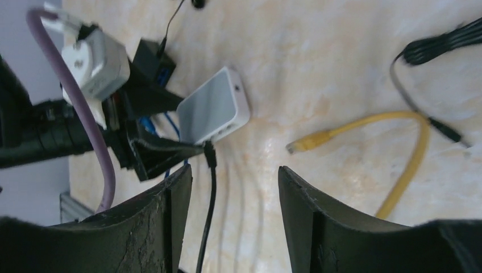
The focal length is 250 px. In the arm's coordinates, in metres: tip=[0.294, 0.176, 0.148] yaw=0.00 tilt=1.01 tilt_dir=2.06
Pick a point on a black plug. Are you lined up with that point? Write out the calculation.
Black plug: pixel (210, 153)
Where the gripper would land, going straight down: (313, 156)
Gap right in the picture ≈ -0.116 m
Gap up in the picture ≈ -0.002 m
Picture right, in the arm's axes = (cos(yaw), sin(yaw)) = (cos(0.00), sin(0.00)) = (1.000, 0.000)
Picture up, in the arm's axes = (-sin(yaw), cos(yaw)) = (0.000, 1.000)
Move = gap right * picture right + gap up * picture up = -0.116 * (1.000, 0.000) + (-0.002) * (0.000, 1.000) = (-0.116, -0.002) m
New position = tip + move = (0.294, 0.176) + (-0.116, -0.002) = (0.178, 0.174) m
Length of the move = sqrt((-0.116)^2 + (-0.002)^2) = 0.116 m
Lined up (within 0.02 m)? 0.116 >= 0.02, so no
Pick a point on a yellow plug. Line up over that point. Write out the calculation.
Yellow plug: pixel (307, 142)
Where the gripper would land, going straight down: (313, 156)
Gap right in the picture ≈ -0.002 m
Gap up in the picture ≈ 0.015 m
Picture right, in the arm's axes = (cos(yaw), sin(yaw)) = (cos(0.00), sin(0.00)) = (1.000, 0.000)
Picture up, in the arm's axes = (-sin(yaw), cos(yaw)) = (0.000, 1.000)
Move = gap right * picture right + gap up * picture up = -0.002 * (1.000, 0.000) + 0.015 * (0.000, 1.000) = (-0.002, 0.015) m
New position = tip + move = (0.294, 0.176) + (-0.002, 0.015) = (0.292, 0.191) m
Length of the move = sqrt((-0.002)^2 + 0.015^2) = 0.015 m
Lined up already (within 0.02 m)? 0.015 < 0.02, so yes
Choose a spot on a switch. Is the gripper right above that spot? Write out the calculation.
Switch: pixel (215, 110)
Where the gripper would land, going straight down: (313, 156)
Gap right in the picture ≈ -0.107 m
Gap up in the picture ≈ 0.050 m
Picture right, in the arm's axes = (cos(yaw), sin(yaw)) = (cos(0.00), sin(0.00)) = (1.000, 0.000)
Picture up, in the arm's axes = (-sin(yaw), cos(yaw)) = (0.000, 1.000)
Move = gap right * picture right + gap up * picture up = -0.107 * (1.000, 0.000) + 0.050 * (0.000, 1.000) = (-0.107, 0.050) m
New position = tip + move = (0.294, 0.176) + (-0.107, 0.050) = (0.187, 0.226) m
Length of the move = sqrt((-0.107)^2 + 0.050^2) = 0.118 m
Lined up (within 0.02 m)? 0.118 >= 0.02, so no
